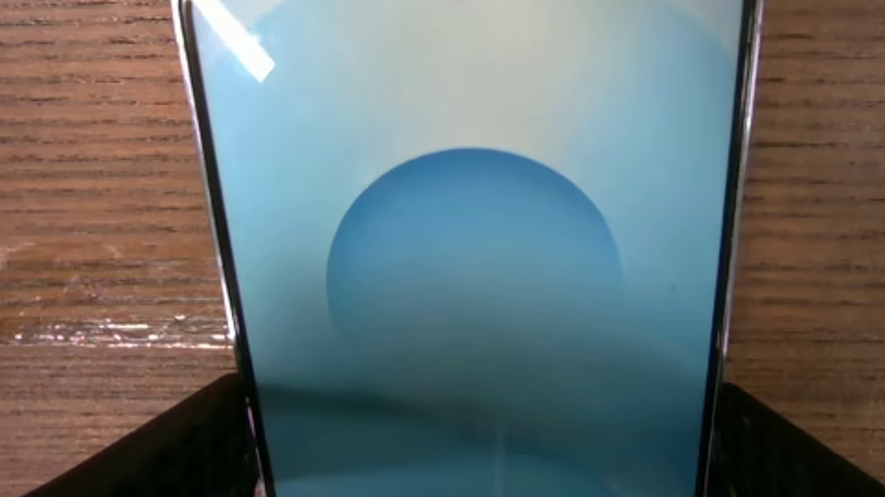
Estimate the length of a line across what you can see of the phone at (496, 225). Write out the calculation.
Physical size ≈ 7.0 cm
Edges: (214, 225), (735, 225)
Size in the image = 735 − 214 = 521 px
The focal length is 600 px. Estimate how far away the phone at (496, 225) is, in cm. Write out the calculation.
Distance from the camera = focal length × physical size / size in the image = 600 × 7.0 / 521 = 8.1 cm
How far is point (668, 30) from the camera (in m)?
0.07
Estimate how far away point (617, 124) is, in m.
0.08
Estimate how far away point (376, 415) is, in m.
0.09
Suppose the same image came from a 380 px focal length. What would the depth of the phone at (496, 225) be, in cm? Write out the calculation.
Distance from the camera = focal length × physical size / size in the image = 380 × 7.0 / 521 = 5.1 cm
